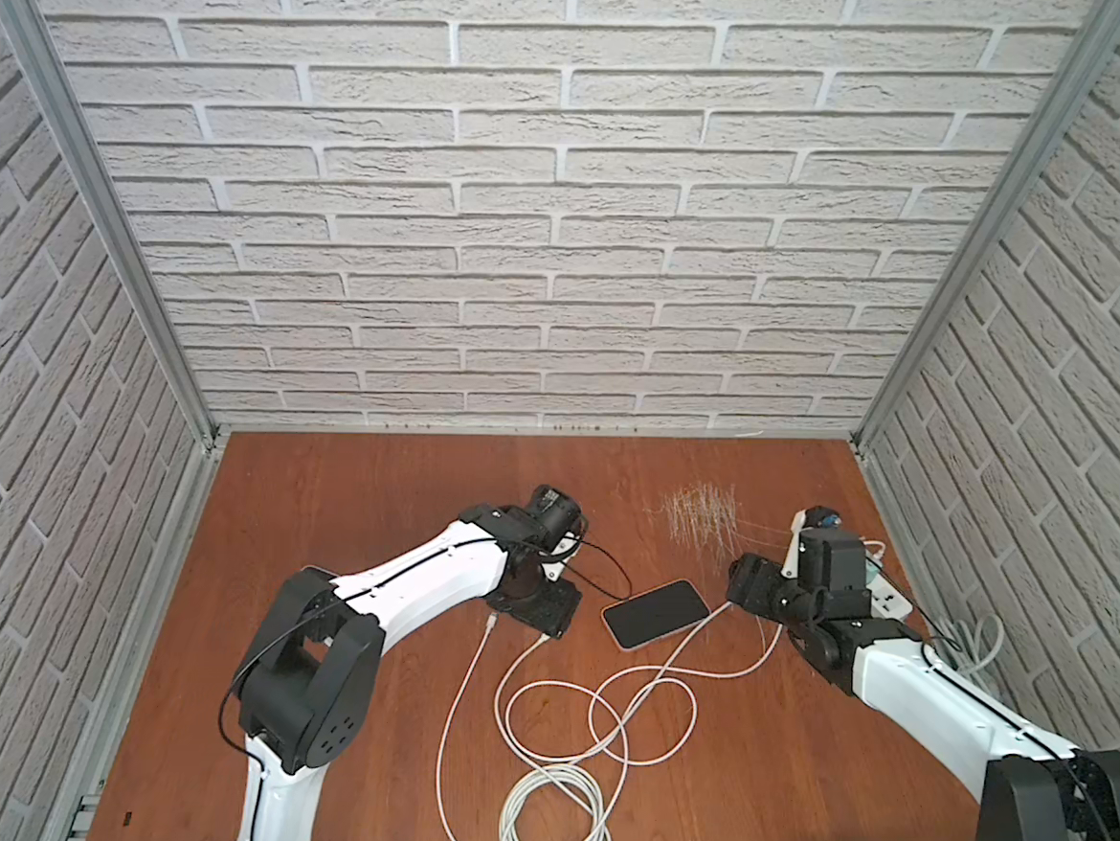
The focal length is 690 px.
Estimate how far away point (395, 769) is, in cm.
87.0
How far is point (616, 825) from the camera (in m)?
0.824
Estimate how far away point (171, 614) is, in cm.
100.3
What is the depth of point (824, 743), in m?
0.897
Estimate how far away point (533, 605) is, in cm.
81.2
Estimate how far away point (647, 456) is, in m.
1.204
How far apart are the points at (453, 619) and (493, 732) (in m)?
0.177
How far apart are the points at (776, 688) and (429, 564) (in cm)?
58.2
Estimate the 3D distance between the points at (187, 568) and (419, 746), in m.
0.467
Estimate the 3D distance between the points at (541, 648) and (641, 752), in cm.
19.0
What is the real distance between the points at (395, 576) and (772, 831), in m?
0.581
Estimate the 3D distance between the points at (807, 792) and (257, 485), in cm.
92.7
